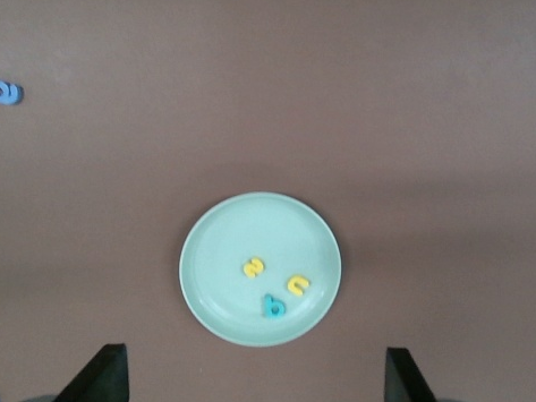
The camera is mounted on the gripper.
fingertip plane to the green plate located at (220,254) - 15.2 inches
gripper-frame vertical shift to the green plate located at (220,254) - Down 2.2 inches
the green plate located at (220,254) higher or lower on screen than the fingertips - Higher
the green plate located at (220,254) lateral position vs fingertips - Left 2.9 inches
